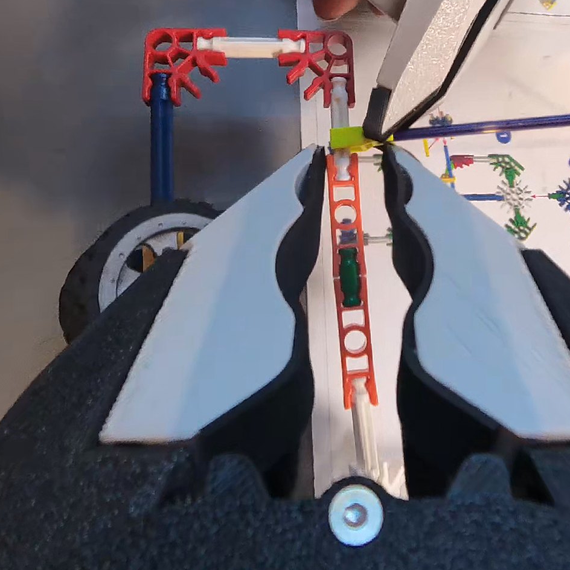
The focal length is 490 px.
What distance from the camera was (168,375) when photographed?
78 millimetres

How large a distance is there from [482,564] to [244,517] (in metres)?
0.025

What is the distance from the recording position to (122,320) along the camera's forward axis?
0.087 meters

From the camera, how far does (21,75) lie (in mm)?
174

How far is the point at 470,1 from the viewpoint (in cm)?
11.3

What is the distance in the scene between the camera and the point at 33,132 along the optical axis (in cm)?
17.4

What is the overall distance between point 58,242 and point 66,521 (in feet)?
0.412

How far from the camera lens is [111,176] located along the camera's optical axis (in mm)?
174

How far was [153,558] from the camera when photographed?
0.185 ft

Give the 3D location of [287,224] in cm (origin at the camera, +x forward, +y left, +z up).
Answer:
(10.1, -0.1, 1.4)

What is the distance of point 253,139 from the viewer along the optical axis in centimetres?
17.6

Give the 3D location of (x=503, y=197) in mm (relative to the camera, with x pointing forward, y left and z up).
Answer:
(178, -87, 35)

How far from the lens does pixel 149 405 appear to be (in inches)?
2.92

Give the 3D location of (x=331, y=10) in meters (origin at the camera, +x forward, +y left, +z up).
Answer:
(0.163, -0.017, 0.101)
